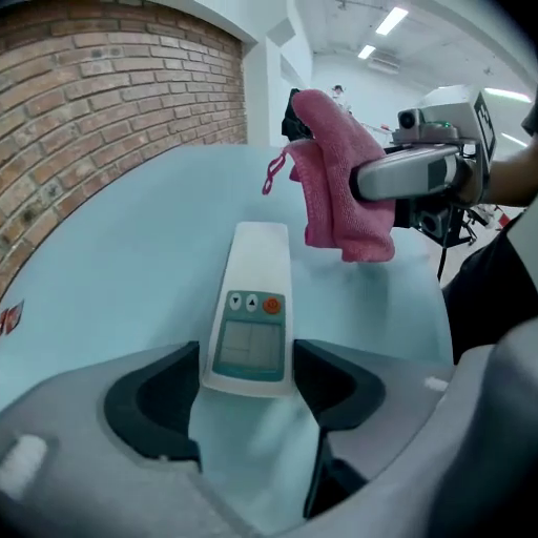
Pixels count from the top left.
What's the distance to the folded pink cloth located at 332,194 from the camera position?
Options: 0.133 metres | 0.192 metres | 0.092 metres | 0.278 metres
0.092 metres
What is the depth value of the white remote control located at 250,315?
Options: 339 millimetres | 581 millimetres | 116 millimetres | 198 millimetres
116 millimetres
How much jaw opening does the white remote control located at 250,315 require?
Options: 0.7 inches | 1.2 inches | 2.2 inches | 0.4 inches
2.2 inches
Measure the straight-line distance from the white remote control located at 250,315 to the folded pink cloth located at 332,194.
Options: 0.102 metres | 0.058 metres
0.102 metres
